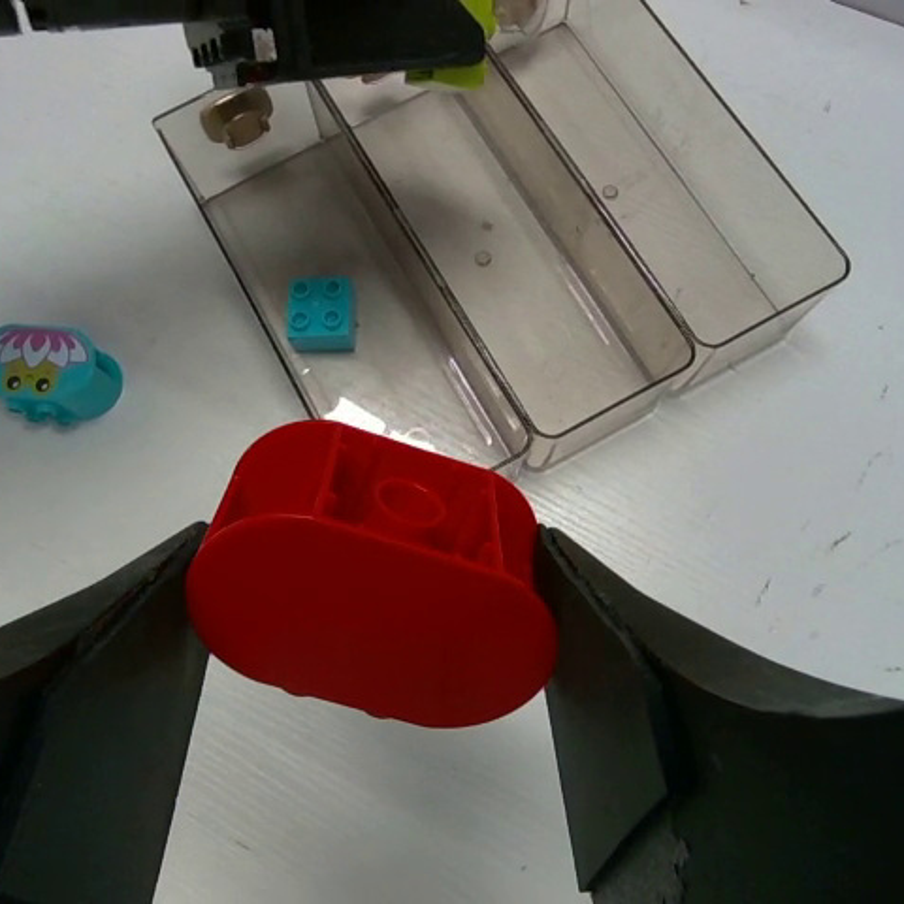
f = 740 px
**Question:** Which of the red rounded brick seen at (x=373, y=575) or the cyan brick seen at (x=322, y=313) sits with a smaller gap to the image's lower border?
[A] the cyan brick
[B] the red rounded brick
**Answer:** [B]

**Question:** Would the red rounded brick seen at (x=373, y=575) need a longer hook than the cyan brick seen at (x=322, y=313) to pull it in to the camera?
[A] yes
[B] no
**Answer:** [B]

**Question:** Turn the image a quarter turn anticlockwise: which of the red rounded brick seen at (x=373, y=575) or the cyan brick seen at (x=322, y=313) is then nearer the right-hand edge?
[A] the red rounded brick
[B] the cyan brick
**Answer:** [A]

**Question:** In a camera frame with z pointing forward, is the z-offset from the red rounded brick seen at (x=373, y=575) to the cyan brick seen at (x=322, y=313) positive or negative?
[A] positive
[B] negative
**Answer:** [A]

